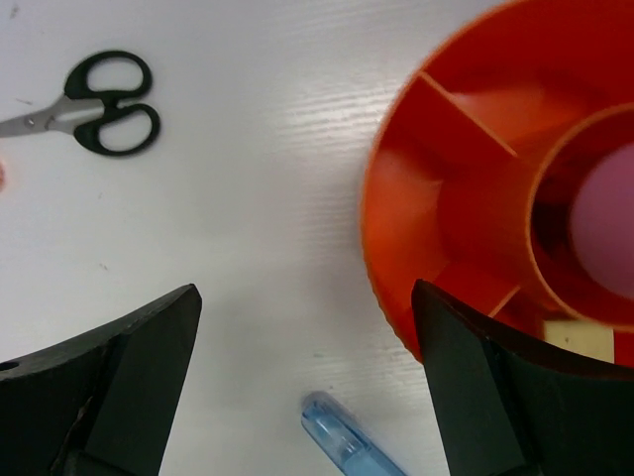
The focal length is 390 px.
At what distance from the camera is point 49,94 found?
22.4 centimetres

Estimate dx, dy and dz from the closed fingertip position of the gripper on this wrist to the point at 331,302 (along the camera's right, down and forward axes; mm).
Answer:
(12, 17, 82)

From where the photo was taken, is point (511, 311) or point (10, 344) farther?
point (10, 344)

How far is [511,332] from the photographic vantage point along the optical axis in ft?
0.306

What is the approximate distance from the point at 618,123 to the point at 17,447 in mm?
151

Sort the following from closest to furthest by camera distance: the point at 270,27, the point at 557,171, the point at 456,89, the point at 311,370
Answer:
the point at 557,171, the point at 456,89, the point at 270,27, the point at 311,370

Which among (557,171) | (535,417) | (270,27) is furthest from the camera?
(270,27)

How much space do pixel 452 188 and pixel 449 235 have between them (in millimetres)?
22

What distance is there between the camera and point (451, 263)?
197 millimetres

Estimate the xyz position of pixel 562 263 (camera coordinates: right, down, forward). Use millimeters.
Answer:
(70, 6, 112)

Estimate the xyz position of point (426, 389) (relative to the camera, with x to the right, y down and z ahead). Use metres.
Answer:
(0.065, 0.089, 0.234)

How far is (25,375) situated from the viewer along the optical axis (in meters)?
0.066

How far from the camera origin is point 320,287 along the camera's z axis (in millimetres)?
230

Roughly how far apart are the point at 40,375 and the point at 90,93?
8.10 inches

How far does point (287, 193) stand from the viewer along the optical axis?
22.5 cm

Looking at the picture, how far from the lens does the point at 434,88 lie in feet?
0.416

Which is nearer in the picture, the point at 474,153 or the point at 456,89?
the point at 474,153

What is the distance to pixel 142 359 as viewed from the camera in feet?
0.332

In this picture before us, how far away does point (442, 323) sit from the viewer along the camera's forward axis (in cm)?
11.4

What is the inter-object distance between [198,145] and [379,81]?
10.8 cm

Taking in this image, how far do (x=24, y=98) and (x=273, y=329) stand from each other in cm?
19.8

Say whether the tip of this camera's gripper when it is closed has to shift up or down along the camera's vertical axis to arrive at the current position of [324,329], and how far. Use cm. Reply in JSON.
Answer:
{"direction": "down", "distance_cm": 3.3}

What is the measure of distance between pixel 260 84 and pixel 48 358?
0.590ft

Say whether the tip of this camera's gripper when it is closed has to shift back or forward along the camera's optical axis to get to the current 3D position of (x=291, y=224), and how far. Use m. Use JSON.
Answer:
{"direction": "forward", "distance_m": 0.078}

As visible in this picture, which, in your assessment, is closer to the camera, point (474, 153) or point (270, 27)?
point (474, 153)

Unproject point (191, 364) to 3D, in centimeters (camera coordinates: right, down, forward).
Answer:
(-7.8, 7.5, 23.8)

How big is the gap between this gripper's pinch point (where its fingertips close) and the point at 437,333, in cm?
5.2
